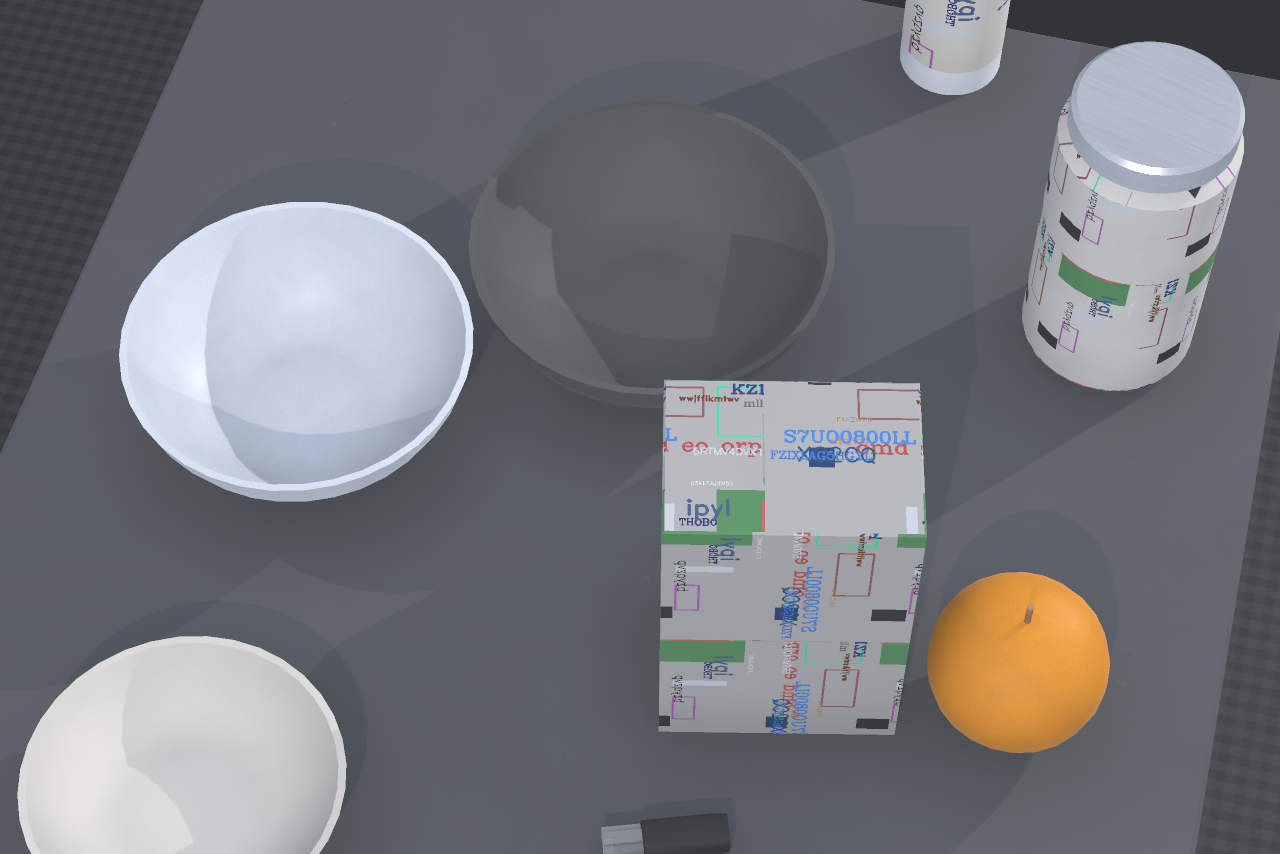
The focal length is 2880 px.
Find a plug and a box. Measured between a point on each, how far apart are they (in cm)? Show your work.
Plug: pixel (670, 836), depth ≈ 107.7 cm
Box: pixel (788, 554), depth ≈ 100.2 cm
Gap in the image plane ≈ 11.6 cm
Depth gap = 107.7 - 100.2 = 7.5 cm
Total distance = sqrt(gap in the image plane^2 + depth gap^2) = sqrt(11.6^2 + 7.5^2) = 13.8 cm
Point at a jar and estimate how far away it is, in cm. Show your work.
Position in the image: (1132, 214)
Edge pixels: (1044, 194), (1219, 237)
Apparent span = sqrt((1219 - 1044)^2 + (237 - 194)^2) = 180 px
Actual span ≈ 7.0 cm
Depth = focal length * actual span / apparent span = 2880 * 7.0 / 180 = 112.0 cm
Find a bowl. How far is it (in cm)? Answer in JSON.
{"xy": [297, 350], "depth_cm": 121.0}
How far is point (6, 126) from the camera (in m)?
2.305
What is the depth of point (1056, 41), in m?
1.310
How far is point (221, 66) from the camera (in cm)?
130.0
